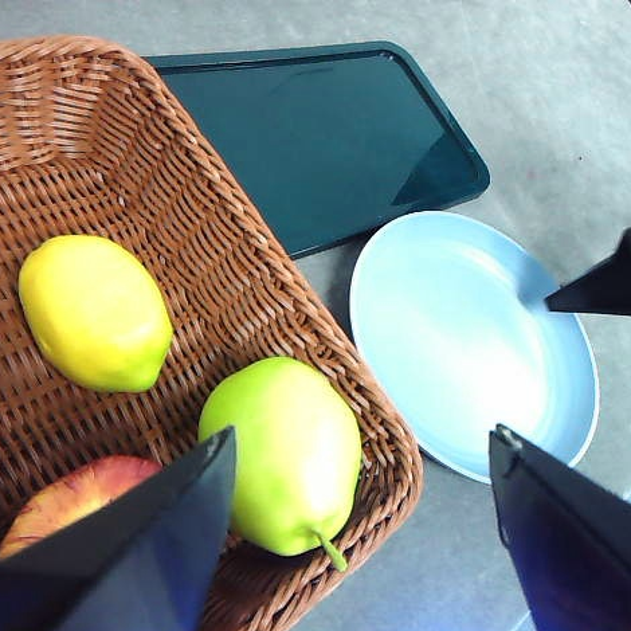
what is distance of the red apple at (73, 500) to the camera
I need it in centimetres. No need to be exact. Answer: 22 cm
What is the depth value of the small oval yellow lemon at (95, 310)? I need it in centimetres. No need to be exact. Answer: 26 cm
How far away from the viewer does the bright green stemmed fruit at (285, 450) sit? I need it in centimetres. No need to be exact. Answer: 25 cm
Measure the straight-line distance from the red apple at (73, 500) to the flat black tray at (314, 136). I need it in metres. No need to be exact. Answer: 0.31 m
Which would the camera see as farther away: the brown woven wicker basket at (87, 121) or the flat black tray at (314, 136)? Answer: The flat black tray
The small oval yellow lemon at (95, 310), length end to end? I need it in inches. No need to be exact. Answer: 3 in
